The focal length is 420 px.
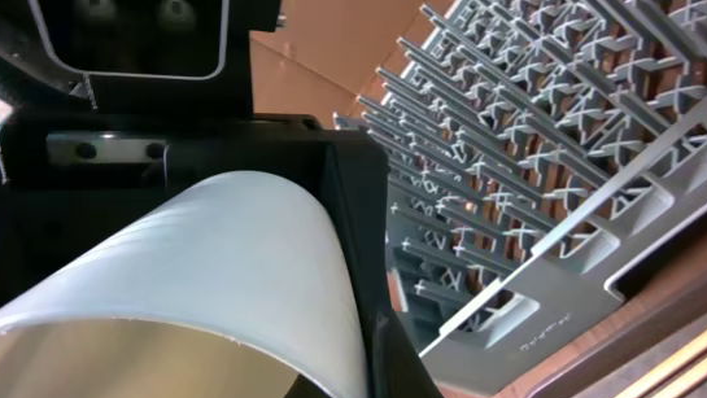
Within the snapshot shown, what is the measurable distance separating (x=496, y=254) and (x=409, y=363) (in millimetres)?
344

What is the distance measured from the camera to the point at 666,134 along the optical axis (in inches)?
8.85

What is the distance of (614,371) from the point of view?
0.966 ft

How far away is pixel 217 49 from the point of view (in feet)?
0.362

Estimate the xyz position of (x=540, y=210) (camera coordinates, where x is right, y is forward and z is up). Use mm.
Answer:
(170, 382, -11)

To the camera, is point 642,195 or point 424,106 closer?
point 642,195

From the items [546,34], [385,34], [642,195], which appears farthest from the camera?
[385,34]

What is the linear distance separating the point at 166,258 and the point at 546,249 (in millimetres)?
244

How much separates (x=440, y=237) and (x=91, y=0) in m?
0.427

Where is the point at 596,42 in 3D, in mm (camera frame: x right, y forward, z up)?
(223, 380, 144)

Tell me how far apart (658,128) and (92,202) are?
1.155ft

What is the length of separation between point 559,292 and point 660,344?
0.069m

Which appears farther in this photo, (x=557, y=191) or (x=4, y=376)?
(x=557, y=191)

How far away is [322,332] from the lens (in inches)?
2.91

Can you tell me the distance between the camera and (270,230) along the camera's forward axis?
9.7cm

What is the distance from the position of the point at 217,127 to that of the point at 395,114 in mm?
464

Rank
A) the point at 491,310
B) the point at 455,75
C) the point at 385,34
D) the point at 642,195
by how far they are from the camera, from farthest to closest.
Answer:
the point at 385,34 > the point at 455,75 > the point at 491,310 > the point at 642,195

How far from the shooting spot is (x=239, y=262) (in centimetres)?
8.1

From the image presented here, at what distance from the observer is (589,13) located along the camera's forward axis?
40.7 cm

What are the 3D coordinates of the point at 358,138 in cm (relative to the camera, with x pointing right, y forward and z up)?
(0.2, 14.5, 2.1)

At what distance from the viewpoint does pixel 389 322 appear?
0.277 ft

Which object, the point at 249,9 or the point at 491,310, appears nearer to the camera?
the point at 249,9

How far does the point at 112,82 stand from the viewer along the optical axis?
11.8cm
